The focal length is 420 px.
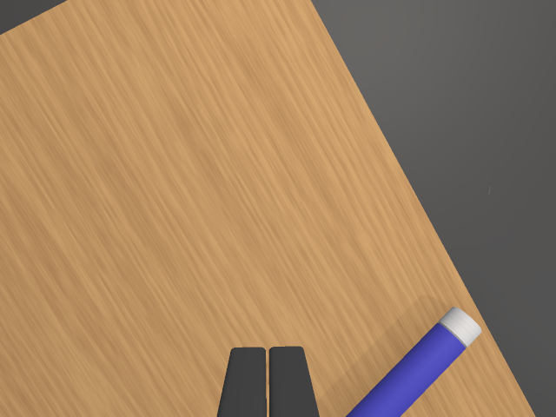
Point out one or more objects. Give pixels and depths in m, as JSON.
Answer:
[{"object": "marker", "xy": [420, 367], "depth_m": 0.220}]

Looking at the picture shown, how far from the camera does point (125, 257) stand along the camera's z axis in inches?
8.62

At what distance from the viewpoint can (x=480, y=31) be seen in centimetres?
23.5

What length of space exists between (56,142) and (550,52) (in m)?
0.27

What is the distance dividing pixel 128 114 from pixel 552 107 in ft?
0.77

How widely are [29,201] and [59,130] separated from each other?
0.126ft

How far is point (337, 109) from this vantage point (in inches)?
8.97

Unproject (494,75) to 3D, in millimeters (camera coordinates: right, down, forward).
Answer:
(121, -74, 237)

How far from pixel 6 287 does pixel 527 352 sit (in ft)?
0.94

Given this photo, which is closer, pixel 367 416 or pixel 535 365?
pixel 367 416

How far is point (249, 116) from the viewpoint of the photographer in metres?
0.22

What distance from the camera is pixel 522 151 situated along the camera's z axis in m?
0.24

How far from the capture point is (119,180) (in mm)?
217

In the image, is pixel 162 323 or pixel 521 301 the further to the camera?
pixel 521 301

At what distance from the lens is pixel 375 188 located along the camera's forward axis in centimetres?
23.2

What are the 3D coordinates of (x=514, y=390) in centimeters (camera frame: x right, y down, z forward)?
(13.6, 10.5, 24.4)

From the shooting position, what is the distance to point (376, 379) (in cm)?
23.5
